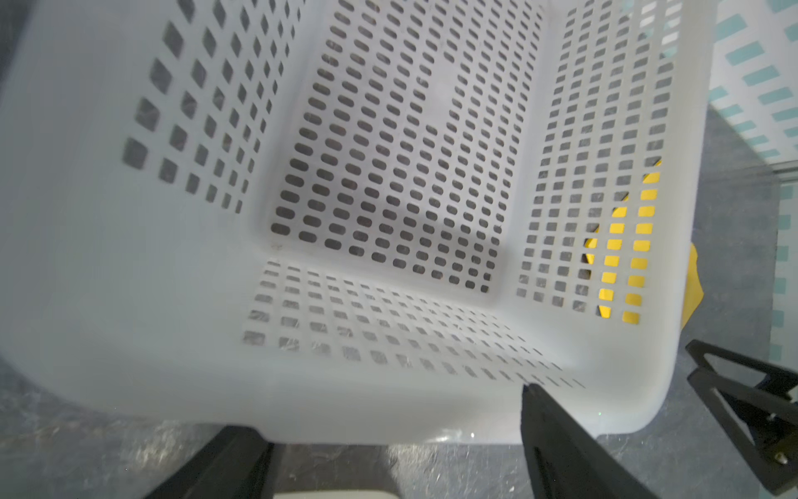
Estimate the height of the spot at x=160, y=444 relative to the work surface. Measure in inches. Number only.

0.0

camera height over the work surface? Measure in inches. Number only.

7.3

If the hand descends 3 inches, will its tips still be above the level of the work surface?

yes

